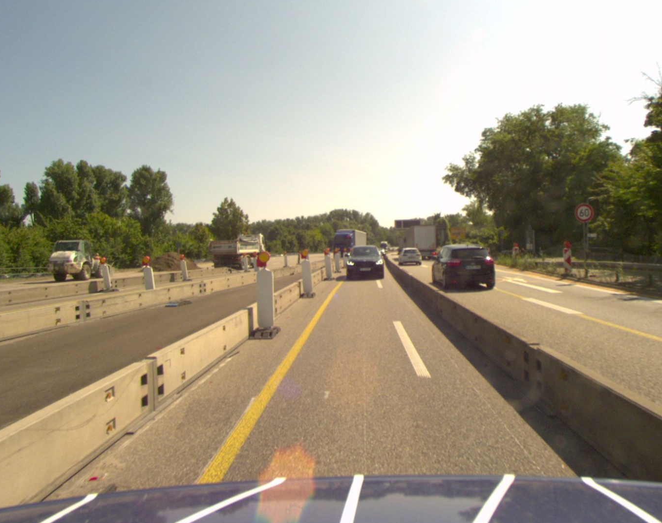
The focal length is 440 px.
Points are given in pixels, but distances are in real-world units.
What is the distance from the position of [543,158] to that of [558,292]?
107ft

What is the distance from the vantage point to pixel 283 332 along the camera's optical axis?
9.14 metres

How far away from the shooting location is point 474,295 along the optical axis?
14.6 metres

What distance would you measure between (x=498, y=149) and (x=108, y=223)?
51.6 metres

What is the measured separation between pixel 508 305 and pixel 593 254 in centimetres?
2707

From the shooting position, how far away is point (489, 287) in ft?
43.3

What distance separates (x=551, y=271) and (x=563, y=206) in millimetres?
23853

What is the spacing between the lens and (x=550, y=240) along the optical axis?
143 feet

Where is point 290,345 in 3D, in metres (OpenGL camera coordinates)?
(-0.66, -1.49, -8.00)

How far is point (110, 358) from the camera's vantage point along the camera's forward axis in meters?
7.68

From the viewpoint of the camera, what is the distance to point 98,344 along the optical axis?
8.98m

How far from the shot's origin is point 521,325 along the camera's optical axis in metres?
9.06

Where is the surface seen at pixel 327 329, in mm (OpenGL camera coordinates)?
(-9, -1422, -9322)

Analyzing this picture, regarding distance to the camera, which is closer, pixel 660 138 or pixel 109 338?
pixel 109 338

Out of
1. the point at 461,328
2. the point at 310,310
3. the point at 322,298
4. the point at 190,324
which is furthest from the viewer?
the point at 322,298

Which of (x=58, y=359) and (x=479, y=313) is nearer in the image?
(x=58, y=359)

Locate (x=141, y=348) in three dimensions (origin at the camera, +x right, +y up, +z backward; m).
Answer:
(-3.35, -1.57, -8.32)

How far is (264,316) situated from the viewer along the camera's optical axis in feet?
27.3

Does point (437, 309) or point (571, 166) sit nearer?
point (437, 309)

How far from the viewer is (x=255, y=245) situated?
42310 mm

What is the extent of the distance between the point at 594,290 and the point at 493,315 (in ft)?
22.1

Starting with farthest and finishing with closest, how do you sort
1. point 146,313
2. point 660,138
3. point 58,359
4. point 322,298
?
point 660,138, point 322,298, point 146,313, point 58,359

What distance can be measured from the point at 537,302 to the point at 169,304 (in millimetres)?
11296
